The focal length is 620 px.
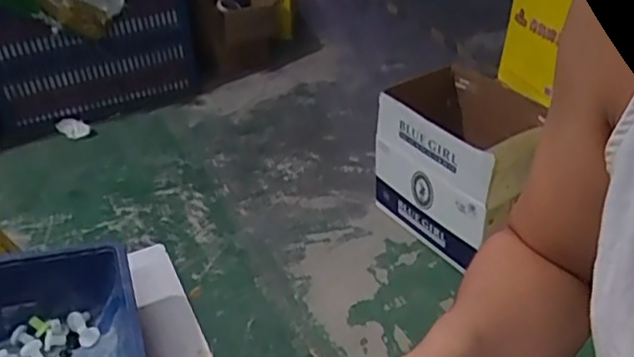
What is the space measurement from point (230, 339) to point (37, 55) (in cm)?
88.8

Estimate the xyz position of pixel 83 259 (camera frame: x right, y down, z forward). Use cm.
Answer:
(-15.8, 5.5, 42.0)

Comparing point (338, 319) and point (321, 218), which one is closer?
point (338, 319)

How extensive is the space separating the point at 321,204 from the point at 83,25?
74.7 cm

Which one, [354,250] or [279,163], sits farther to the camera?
[279,163]

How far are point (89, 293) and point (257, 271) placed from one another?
3.298 ft

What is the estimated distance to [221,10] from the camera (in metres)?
1.862

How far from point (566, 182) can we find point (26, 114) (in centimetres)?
165.7

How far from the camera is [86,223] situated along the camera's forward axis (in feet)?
5.078

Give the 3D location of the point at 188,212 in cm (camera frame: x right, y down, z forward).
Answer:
(-32.3, 8.5, 155.9)

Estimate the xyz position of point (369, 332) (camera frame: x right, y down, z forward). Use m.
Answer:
(0.106, 0.312, 1.261)

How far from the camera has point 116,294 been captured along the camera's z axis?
0.417 m

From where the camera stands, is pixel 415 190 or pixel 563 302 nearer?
pixel 563 302

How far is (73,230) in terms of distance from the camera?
152.7 centimetres

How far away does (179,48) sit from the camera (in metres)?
1.882

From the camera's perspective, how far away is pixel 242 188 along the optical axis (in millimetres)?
1644

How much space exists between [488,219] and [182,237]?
71.4 cm

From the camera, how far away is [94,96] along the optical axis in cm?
179.6

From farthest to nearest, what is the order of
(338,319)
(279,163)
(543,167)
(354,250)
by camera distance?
(279,163)
(354,250)
(338,319)
(543,167)

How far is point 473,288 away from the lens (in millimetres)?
364

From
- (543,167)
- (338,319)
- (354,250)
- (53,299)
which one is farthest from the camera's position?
(354,250)

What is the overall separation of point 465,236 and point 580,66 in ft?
3.349

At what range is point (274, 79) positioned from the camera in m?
2.040
